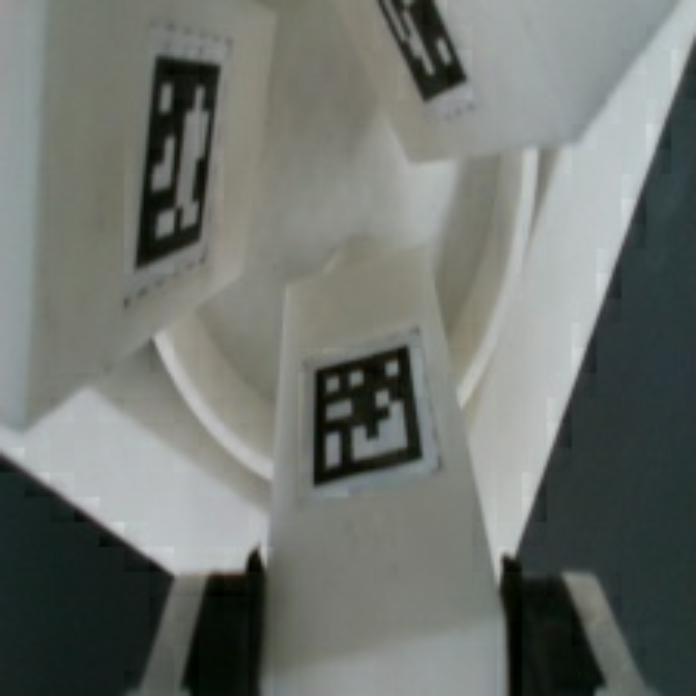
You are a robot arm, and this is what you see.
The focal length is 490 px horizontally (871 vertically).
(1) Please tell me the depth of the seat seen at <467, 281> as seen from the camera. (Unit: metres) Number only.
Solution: 0.137
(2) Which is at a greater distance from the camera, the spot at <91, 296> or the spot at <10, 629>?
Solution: spot at <10, 629>
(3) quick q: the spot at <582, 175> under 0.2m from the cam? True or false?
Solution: True
